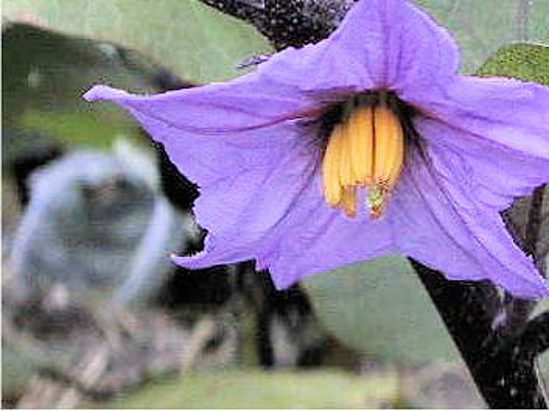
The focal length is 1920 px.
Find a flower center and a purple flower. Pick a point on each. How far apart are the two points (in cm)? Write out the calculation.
Flower center: pixel (363, 154), depth ≈ 16.6 cm
Purple flower: pixel (366, 154), depth ≈ 16.6 cm
Difference across the image ≈ 0.0 cm
Depth difference = 16.6 - 16.6 = 0.0 cm
Total distance = √(difference across the image² + depth difference²) = √(0.0² + 0.0²) = 0.0 cm
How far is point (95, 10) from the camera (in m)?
0.19
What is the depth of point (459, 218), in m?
0.17
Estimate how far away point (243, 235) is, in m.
0.17
